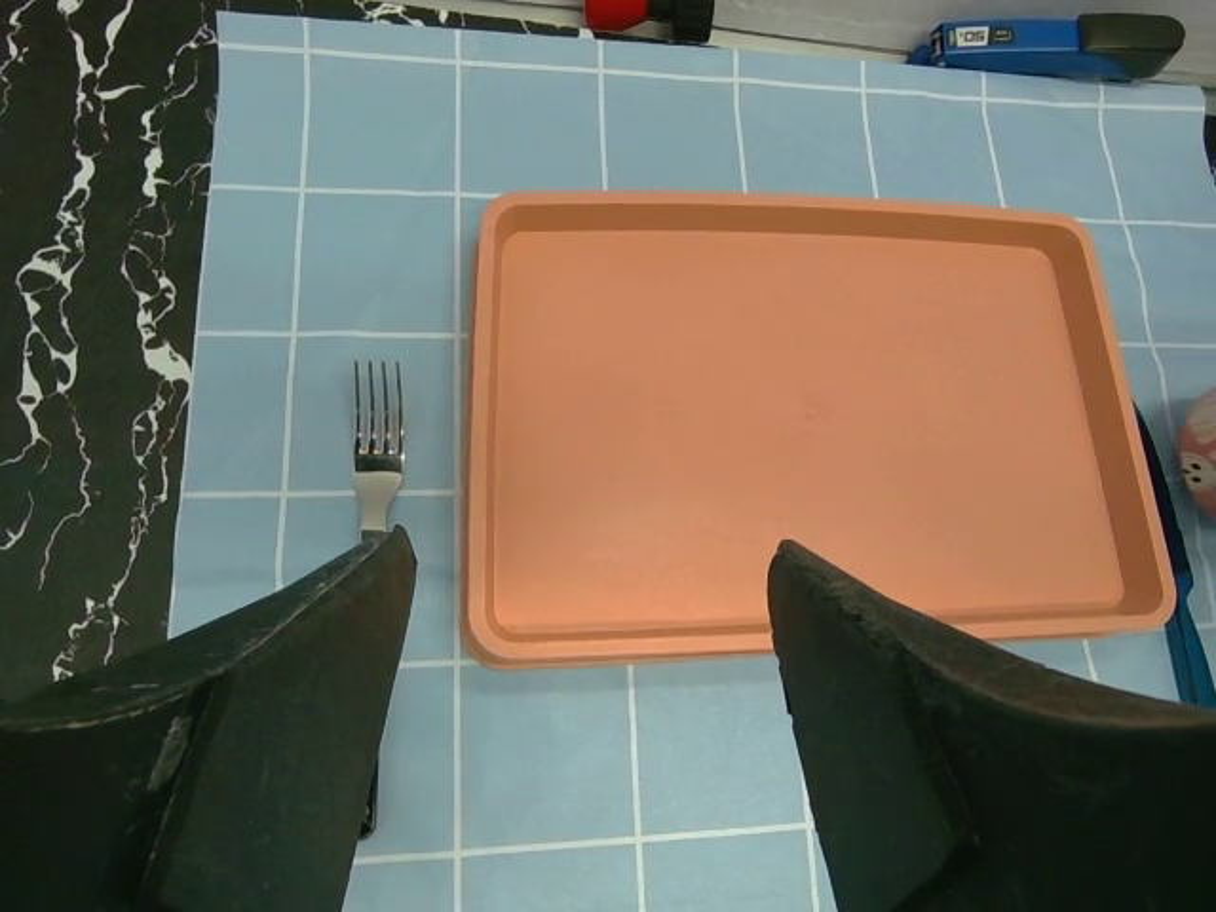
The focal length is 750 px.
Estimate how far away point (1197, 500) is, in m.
0.407
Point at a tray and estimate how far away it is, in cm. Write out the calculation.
Pixel: (884, 384)
Edge pixels: (470, 431), (1131, 409)
Apparent size = sqrt((1131 - 470)^2 + (431 - 409)^2) = 661 px
Physical size ≈ 33.8 cm
Depth = focal length * physical size / apparent size = 750 * 33.8 / 661 = 38.4 cm
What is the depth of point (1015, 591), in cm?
37.5
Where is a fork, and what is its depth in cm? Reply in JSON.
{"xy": [377, 436], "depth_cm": 36.5}
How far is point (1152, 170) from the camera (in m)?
0.470
